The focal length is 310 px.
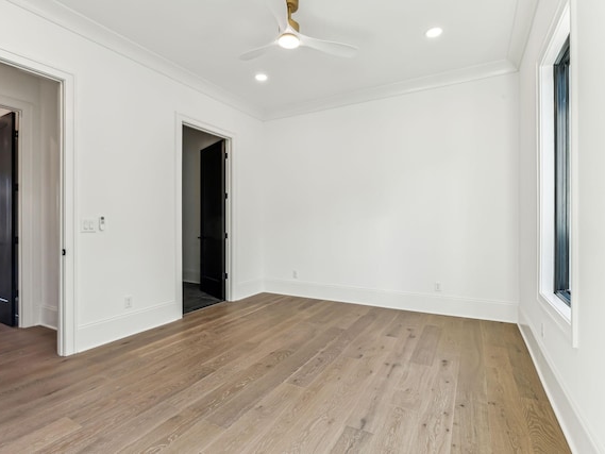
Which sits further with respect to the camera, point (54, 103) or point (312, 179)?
point (312, 179)

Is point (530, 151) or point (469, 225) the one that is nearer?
point (530, 151)

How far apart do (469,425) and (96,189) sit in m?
3.50

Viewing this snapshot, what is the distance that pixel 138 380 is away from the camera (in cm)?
235

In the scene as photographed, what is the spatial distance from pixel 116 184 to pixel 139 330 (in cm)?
153

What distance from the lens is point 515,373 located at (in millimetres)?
2381

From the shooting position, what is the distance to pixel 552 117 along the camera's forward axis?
243cm

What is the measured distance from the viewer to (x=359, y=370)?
250 cm

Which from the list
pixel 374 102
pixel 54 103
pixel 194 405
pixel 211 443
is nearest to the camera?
pixel 211 443

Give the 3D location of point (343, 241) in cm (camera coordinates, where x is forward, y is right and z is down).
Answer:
(458, 61, 22)

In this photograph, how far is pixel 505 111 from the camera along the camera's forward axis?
11.7 ft

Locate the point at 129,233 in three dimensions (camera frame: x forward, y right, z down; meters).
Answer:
(3.29, -1.79, 0.07)

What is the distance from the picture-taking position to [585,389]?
1488mm

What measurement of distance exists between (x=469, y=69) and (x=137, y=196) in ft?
13.1

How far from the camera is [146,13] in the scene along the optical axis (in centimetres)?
274

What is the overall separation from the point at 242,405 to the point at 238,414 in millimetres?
90

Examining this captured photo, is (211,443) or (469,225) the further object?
(469,225)

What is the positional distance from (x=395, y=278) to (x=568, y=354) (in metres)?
2.46

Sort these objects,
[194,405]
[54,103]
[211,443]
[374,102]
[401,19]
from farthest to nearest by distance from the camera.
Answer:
[374,102], [54,103], [401,19], [194,405], [211,443]

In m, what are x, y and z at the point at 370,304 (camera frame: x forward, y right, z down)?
(4.35, 0.95, 1.08)

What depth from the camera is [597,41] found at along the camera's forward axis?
1375 mm

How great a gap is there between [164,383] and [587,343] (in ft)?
8.44

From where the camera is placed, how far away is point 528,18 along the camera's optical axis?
2.69 meters
